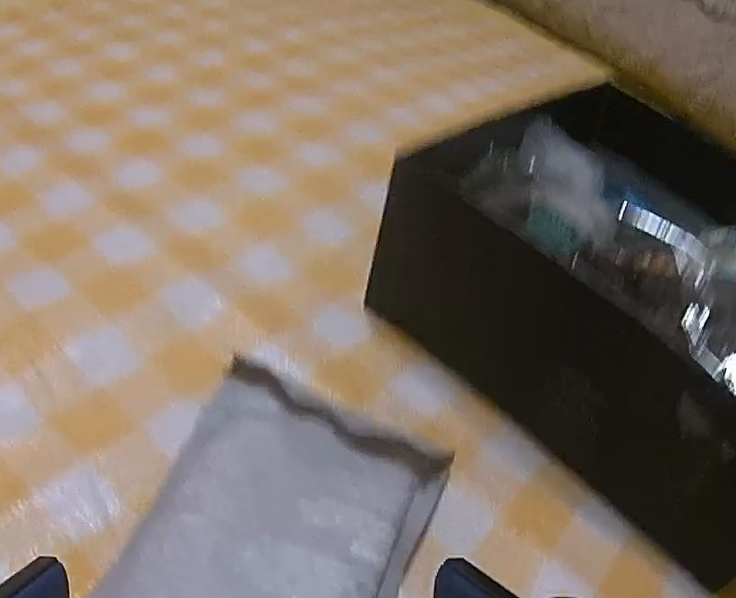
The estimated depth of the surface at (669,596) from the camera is 19 centimetres.
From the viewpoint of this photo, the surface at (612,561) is 20 centimetres away.
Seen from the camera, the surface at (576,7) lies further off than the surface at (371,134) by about 23 centimetres.
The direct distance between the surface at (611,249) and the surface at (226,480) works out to 16 centimetres.
